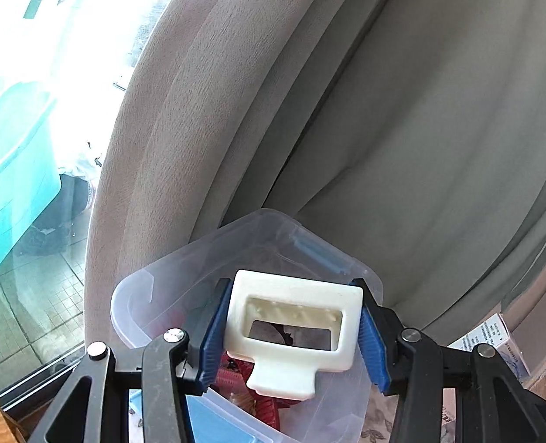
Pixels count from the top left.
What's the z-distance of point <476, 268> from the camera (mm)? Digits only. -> 416
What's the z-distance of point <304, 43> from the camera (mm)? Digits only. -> 217
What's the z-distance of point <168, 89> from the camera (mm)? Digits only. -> 167
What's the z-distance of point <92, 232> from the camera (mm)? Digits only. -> 206
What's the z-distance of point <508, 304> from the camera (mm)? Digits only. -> 377
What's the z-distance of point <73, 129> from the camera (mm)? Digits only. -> 969
